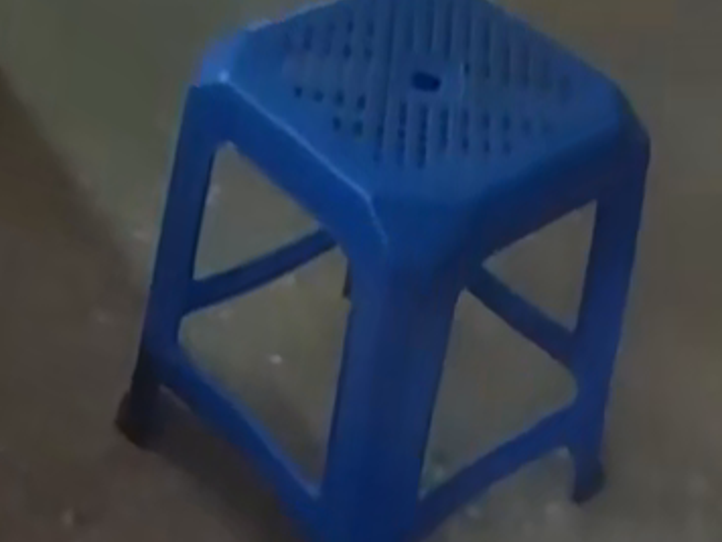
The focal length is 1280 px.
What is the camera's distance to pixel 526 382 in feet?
4.33

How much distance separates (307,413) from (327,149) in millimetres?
546

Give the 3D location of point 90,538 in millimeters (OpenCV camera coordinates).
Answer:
(-245, 243, 1157)

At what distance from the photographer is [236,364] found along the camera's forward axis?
1421 millimetres

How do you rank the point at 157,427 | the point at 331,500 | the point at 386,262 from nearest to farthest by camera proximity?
1. the point at 386,262
2. the point at 331,500
3. the point at 157,427

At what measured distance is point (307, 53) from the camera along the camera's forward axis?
1037 mm

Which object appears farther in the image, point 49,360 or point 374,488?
point 49,360

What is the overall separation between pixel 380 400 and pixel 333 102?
0.796 feet

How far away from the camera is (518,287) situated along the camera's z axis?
3.847 feet

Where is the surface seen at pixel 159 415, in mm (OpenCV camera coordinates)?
(-186, 133, 1179)

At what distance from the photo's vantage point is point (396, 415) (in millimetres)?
1048

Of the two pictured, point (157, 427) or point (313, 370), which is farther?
point (313, 370)

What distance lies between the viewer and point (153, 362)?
1166 mm

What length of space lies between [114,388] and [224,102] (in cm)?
48.8

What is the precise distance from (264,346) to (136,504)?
0.922ft

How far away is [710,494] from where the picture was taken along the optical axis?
47.31 inches

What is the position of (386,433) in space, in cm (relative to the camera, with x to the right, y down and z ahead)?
(2.1, 13.4, 105.3)

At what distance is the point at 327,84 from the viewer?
1.01 m

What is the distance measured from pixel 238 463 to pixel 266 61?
363 mm

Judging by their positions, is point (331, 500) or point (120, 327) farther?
point (120, 327)

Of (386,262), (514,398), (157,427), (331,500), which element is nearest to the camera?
(386,262)

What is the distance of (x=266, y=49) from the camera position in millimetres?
1023

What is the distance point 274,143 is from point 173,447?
0.36 metres
